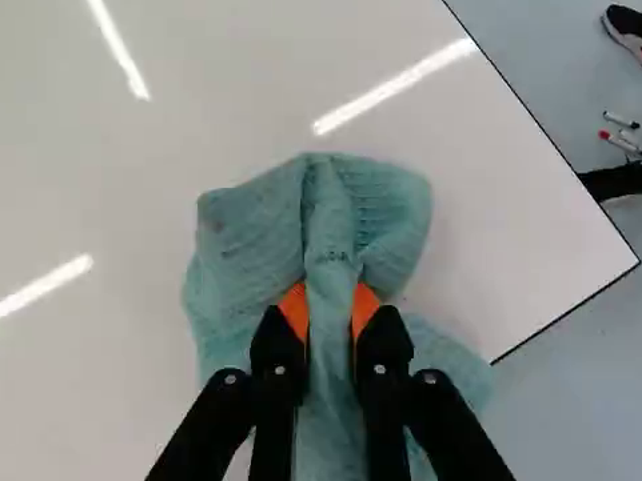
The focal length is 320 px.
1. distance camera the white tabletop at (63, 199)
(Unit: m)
0.228
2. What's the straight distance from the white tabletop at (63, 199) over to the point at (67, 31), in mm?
135
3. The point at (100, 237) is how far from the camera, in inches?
8.8
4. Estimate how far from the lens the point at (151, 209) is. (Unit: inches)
8.9
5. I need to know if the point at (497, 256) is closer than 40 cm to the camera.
yes
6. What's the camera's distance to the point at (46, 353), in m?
0.213
